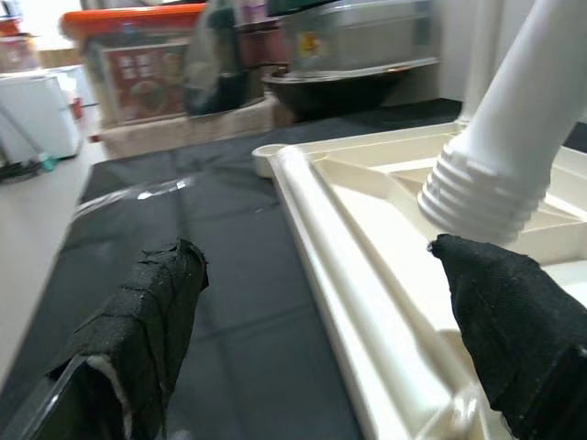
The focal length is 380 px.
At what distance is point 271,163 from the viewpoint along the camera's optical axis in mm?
518

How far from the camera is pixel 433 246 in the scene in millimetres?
107

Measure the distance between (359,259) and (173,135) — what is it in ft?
2.858

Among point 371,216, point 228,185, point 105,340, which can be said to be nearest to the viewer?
point 105,340

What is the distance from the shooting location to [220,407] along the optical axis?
229 mm

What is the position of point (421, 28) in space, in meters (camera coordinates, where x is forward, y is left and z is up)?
(0.833, -0.283, 0.427)

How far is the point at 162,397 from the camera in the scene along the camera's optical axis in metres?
0.075

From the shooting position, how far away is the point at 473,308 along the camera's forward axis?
85 millimetres

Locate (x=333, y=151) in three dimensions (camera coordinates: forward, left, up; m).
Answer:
(0.546, -0.055, 0.098)

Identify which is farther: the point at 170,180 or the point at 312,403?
the point at 170,180

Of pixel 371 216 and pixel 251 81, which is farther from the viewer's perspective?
pixel 251 81

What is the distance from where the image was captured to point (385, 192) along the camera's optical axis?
0.441 m

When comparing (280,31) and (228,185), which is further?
(280,31)

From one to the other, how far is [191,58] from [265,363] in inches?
37.75

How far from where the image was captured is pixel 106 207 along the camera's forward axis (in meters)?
0.516

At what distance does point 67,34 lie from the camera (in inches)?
36.32

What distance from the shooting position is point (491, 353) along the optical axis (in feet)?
0.256

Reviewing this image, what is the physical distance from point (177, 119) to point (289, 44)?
0.365 m

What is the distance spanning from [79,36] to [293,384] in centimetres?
103.9

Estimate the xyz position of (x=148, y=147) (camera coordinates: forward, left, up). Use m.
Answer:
(1.020, 0.405, 0.196)

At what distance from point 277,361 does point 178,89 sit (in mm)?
947

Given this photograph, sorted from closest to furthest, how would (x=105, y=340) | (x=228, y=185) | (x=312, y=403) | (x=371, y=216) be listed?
(x=105, y=340)
(x=312, y=403)
(x=371, y=216)
(x=228, y=185)

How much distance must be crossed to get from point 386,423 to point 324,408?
0.053 m
